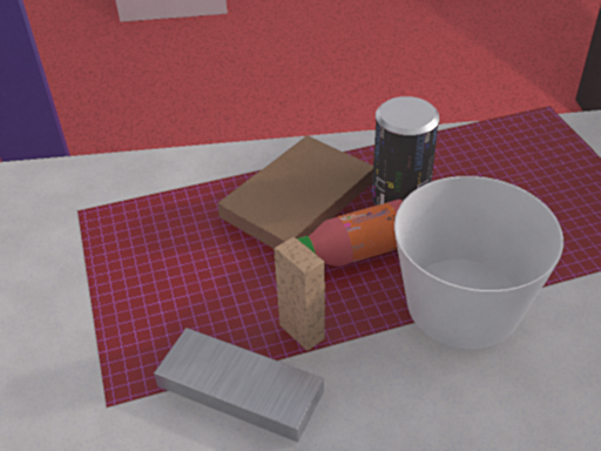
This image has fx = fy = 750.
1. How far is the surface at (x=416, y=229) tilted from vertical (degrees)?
10°.
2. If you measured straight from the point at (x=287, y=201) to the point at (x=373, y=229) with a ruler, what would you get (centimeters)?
11.8 centimeters.
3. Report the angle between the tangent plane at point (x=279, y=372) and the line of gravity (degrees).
90°.
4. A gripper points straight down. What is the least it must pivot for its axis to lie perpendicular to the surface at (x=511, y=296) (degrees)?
80°.
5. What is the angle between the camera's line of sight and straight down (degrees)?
46°.
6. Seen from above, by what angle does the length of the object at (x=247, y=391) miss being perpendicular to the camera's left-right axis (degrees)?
64°.
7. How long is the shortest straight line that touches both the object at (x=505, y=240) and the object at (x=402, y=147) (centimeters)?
5.9 centimeters.
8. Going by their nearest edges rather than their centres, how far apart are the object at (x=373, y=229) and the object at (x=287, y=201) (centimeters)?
0.8 centimeters.
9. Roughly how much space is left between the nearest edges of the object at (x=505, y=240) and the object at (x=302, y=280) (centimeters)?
7.1 centimeters.
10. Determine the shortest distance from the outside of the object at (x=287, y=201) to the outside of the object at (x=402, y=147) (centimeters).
0.9 centimeters.
